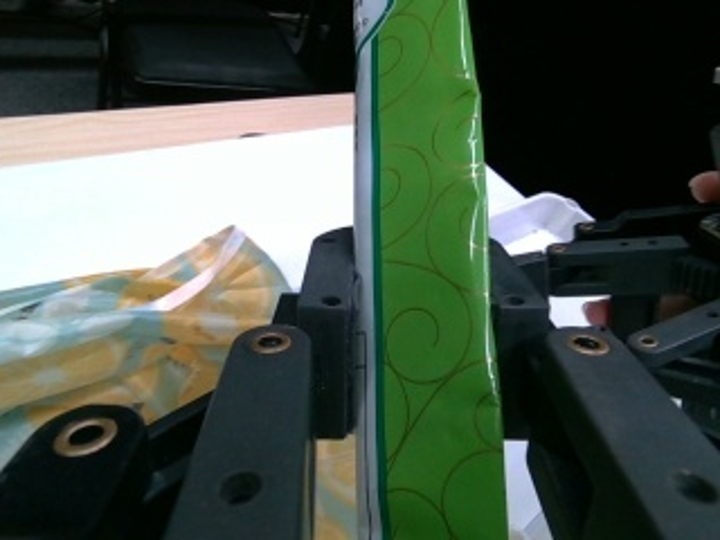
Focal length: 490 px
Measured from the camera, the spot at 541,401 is 7.6 cm away.
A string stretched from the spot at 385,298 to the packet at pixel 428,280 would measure 0.8 cm.
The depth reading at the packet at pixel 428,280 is 7.9 cm.
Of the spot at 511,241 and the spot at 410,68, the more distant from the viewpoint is the spot at 511,241.
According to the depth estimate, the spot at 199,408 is 7.3 cm from the camera.
